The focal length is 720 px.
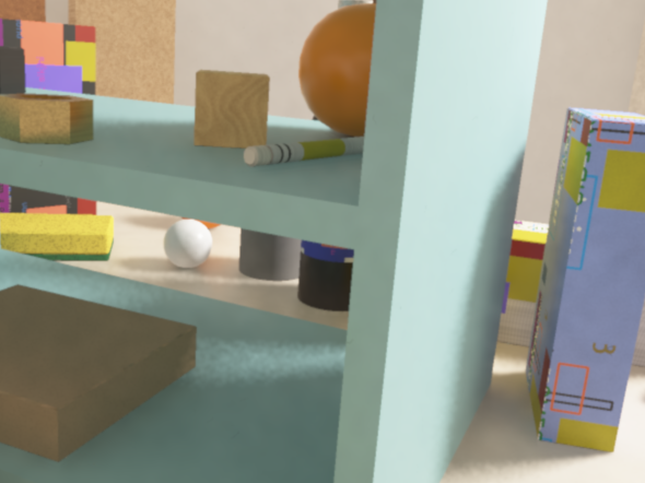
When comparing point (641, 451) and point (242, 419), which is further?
point (641, 451)

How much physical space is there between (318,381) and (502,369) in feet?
0.454

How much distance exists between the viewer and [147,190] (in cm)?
24.1

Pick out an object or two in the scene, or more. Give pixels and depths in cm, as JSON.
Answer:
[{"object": "ball", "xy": [187, 244], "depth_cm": 61.1}, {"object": "cube", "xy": [231, 108], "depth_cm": 30.6}, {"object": "cylinder", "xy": [269, 256], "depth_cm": 61.0}, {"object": "pen", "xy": [302, 151], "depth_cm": 28.3}]

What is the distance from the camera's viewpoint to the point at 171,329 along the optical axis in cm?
39.5

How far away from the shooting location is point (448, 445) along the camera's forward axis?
34.6 cm

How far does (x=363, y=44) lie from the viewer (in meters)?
0.345

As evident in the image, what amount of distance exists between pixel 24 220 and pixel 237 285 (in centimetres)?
21.4

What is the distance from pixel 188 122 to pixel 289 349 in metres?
0.152

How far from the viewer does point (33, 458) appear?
311 millimetres

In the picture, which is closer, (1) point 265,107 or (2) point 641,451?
(1) point 265,107

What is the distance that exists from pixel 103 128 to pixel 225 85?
7.7 cm

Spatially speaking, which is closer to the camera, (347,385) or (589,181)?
(347,385)

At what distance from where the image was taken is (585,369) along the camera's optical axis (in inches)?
14.65

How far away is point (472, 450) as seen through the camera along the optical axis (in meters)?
0.371

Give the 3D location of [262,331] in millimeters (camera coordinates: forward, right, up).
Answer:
(471, -39, -59)

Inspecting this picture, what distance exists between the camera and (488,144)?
308mm

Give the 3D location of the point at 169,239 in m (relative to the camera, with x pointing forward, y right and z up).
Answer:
(0.614, -0.131, 0.001)
